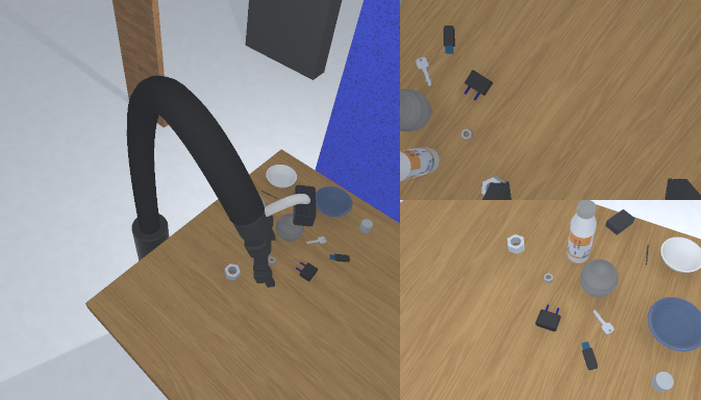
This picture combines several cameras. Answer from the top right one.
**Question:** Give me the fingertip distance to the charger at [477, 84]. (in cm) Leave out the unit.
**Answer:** 33.1

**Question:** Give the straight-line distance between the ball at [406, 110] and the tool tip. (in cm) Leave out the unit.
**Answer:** 33.8

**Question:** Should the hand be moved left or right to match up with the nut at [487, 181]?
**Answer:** left

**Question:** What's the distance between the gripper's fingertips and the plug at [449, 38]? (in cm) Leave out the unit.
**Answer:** 39.5

